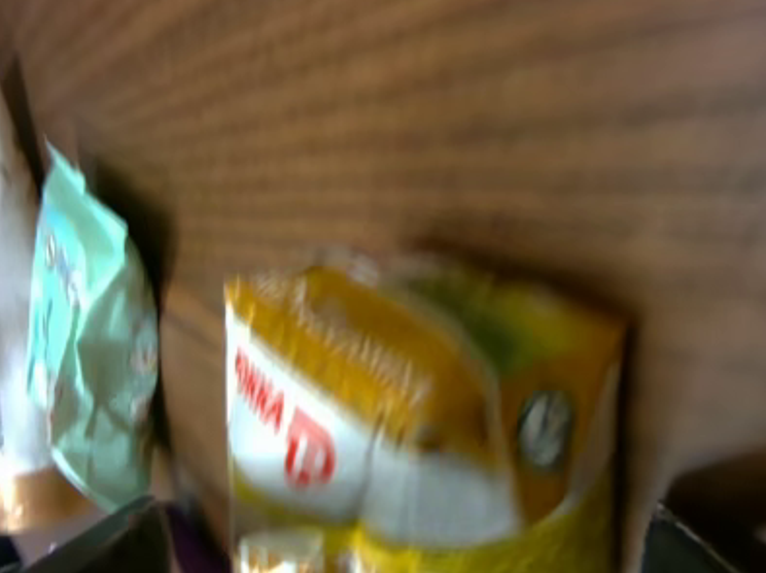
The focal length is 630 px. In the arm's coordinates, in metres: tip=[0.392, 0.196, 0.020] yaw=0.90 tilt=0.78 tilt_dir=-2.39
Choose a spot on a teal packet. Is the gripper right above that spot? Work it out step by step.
Teal packet: at (94, 313)
Spot straight below the gripper: (401, 533)
Gap right in the picture ≈ -0.146 m
Gap up in the picture ≈ -0.005 m (measured in the arm's xy plane; from this camera angle, the point appears above the landing spot)
Picture right, in the arm's axes = (cos(yaw), sin(yaw)) = (cos(0.90), sin(0.90)) = (0.622, 0.783)
Picture up, in the arm's axes = (-sin(yaw), cos(yaw)) = (-0.783, 0.622)
Move = gap right · picture right + gap up · picture up = -0.146 · (0.622, 0.783) + (-0.005) · (-0.783, 0.622) = (-0.087, -0.117) m
Goal = tip + move = (0.392, 0.196) + (-0.087, -0.117) = (0.305, 0.079) m
Length of the move = √((-0.087)² + (-0.117)²) = 0.146 m
Lined up (within 0.02 m)? 0.146 ≥ 0.02, so no
